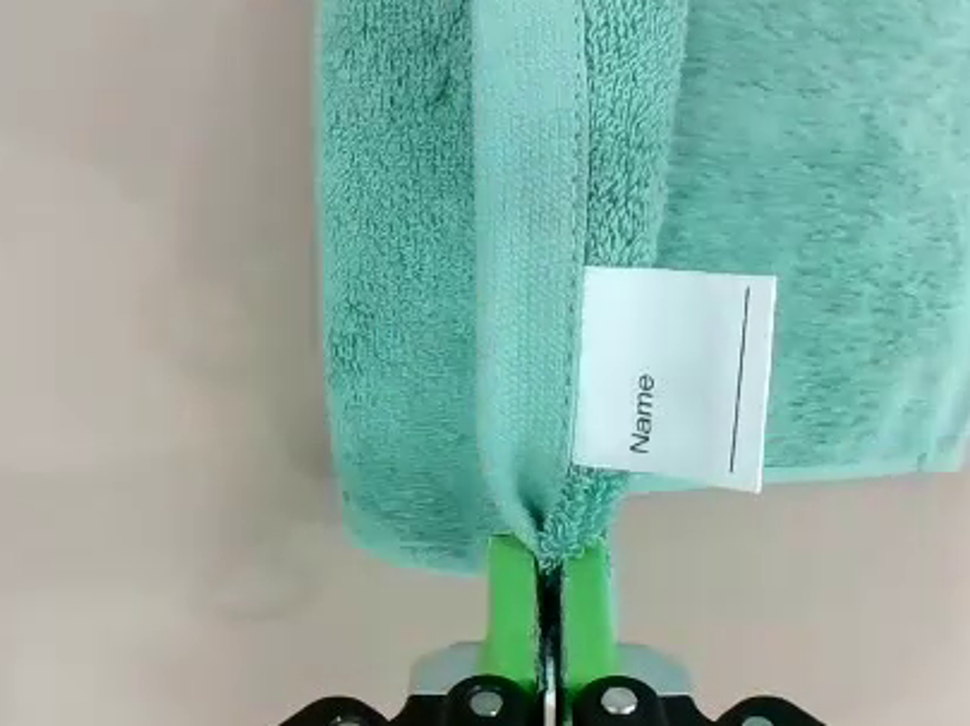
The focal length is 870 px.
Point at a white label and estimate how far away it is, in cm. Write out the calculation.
Location: (674, 384)
Edge pixels: (579, 370), (767, 385)
Apparent size = sqrt((767 - 579)^2 + (385 - 370)^2) = 189 px
Real size: about 3.0 cm
Distance from the camera = focal length * real size / apparent size = 870 * 3.0 / 189 = 13.8 cm
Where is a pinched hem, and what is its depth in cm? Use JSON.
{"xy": [520, 142], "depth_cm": 13.8}
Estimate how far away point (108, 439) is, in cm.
21.4
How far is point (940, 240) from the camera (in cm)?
23.9
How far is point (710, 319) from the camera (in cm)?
13.2
